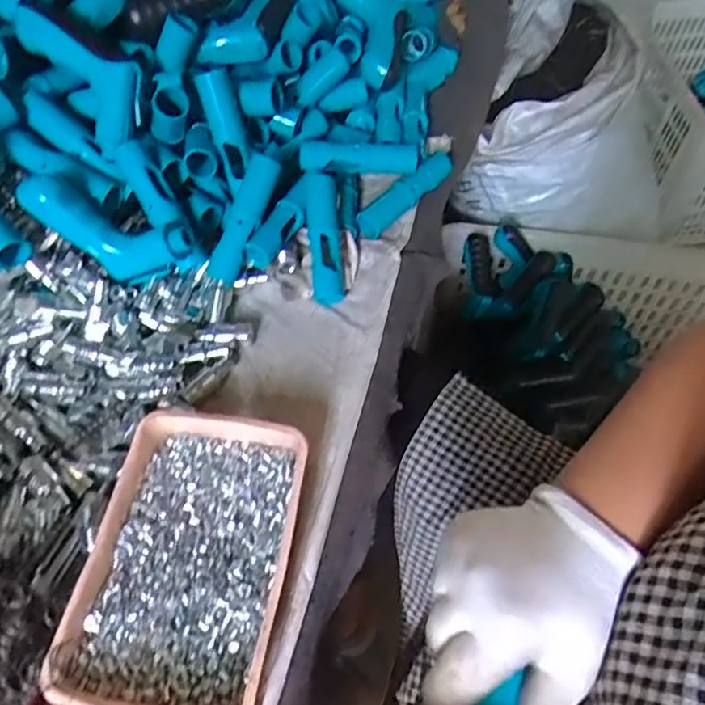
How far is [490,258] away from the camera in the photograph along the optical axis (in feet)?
3.146

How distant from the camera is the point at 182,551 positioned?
0.411m

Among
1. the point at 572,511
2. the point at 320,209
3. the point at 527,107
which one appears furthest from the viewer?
the point at 527,107

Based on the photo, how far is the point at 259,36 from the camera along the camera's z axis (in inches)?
22.06

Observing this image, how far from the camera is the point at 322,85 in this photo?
2.045 ft

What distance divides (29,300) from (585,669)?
47.9cm

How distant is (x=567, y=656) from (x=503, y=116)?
0.654 m

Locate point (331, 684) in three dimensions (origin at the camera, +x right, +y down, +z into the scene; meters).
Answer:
(-0.033, 0.513, 0.871)

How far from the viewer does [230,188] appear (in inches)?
21.63

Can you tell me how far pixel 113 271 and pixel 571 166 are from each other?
2.281 feet

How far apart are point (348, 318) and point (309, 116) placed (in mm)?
228

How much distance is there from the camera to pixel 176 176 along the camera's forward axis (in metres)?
0.541

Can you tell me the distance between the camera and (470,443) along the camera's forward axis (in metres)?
0.571

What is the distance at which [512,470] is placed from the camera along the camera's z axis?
0.560 metres

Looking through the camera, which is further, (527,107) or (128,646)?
(527,107)

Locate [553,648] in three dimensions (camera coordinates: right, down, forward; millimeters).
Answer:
(96, 142, 271)

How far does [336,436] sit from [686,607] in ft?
0.892

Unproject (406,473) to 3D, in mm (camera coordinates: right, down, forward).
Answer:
(56, 127, 594)

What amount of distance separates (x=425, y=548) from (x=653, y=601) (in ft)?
1.107

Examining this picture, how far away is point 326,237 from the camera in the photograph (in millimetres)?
535

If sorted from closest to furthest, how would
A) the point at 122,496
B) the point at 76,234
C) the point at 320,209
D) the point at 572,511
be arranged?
1. the point at 572,511
2. the point at 122,496
3. the point at 76,234
4. the point at 320,209

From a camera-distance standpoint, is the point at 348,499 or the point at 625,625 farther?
the point at 348,499
